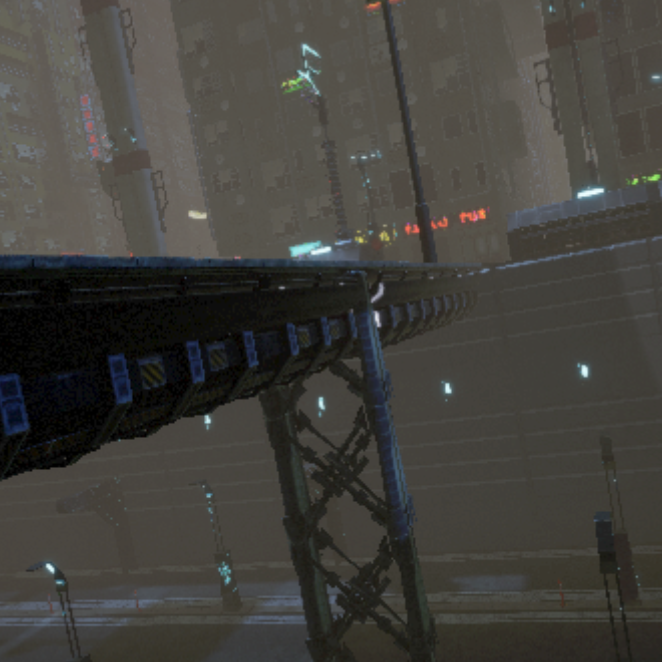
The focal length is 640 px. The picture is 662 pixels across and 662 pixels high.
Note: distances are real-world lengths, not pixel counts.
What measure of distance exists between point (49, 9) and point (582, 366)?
74.5 metres

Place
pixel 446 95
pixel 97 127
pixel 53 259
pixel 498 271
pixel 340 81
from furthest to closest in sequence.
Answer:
pixel 97 127 → pixel 340 81 → pixel 446 95 → pixel 498 271 → pixel 53 259

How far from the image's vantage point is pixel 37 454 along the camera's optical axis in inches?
263

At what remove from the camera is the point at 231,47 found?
42.1 m

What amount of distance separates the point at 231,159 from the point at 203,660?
28949mm

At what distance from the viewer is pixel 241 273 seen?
10.6 meters

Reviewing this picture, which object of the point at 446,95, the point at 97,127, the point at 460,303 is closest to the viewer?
the point at 460,303

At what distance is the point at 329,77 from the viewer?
39733 mm

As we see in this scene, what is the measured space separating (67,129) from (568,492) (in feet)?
216

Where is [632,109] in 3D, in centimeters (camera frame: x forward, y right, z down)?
(3133, 1544, -1127)

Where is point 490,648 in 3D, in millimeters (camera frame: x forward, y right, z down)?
(19657, 5086, 10023)

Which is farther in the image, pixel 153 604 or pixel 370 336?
pixel 153 604

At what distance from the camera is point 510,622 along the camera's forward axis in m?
20.9

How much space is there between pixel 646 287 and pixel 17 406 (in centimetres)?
2306

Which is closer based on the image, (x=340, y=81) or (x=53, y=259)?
(x=53, y=259)

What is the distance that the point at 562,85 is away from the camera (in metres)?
27.8

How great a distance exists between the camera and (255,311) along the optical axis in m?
9.82

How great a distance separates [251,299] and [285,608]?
19885mm

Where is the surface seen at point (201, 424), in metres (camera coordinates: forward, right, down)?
(32.44, -6.19, 4.62)

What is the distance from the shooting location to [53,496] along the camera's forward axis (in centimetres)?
3663

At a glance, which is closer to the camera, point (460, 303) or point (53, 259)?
point (53, 259)

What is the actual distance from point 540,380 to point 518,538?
6.90 meters

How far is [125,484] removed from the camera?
3447cm
